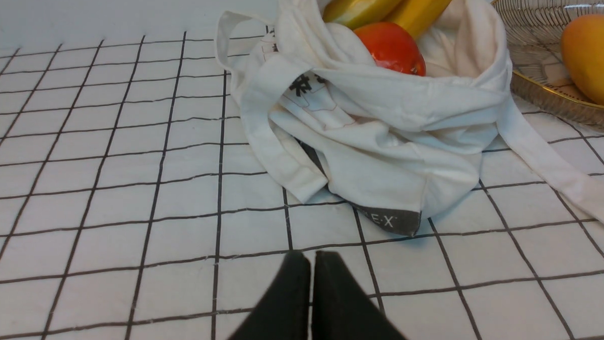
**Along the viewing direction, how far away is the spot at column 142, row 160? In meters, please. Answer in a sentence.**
The camera is separated from the spot at column 142, row 160 by 0.364 m.

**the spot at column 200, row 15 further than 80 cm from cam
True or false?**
false

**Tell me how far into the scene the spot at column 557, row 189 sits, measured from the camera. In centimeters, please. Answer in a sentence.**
The z-distance from the camera to the spot at column 557, row 189 is 33.0 cm.

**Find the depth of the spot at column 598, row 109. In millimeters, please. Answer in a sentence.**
The spot at column 598, row 109 sits 352 mm from the camera.

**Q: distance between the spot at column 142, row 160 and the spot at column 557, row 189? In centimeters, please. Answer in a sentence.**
As the crow flies, the spot at column 142, row 160 to the spot at column 557, row 189 is 31.5 cm.

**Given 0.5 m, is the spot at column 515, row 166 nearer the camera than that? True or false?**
true

